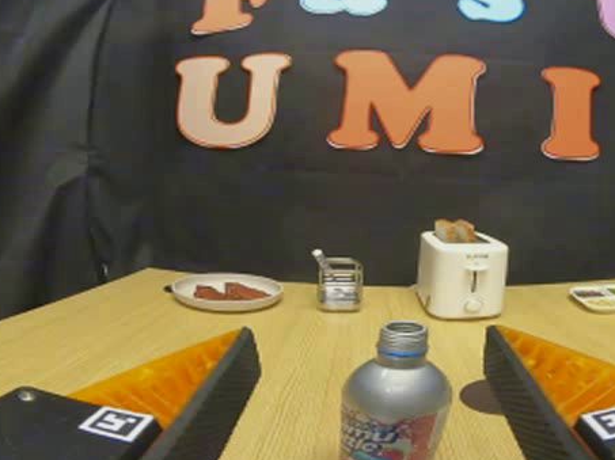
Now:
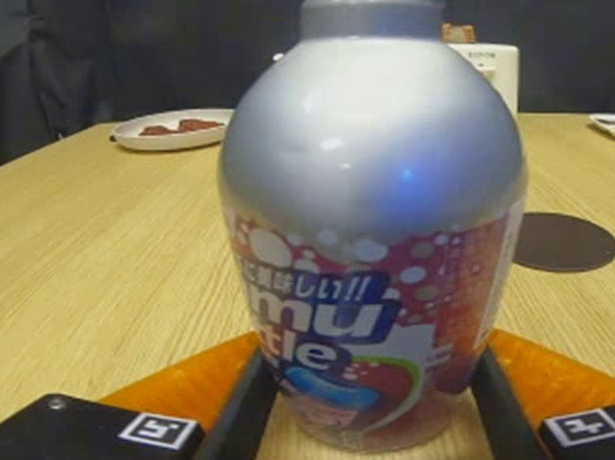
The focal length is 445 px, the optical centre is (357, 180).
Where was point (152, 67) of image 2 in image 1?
[199, 220]
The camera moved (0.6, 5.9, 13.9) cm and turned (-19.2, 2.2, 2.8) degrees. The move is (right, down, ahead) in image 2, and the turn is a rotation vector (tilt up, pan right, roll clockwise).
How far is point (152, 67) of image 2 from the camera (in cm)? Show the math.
Match in image 1: (199, 220)
Lens distortion: too large to triangulate
Depth by eye ≈ 76.9 cm
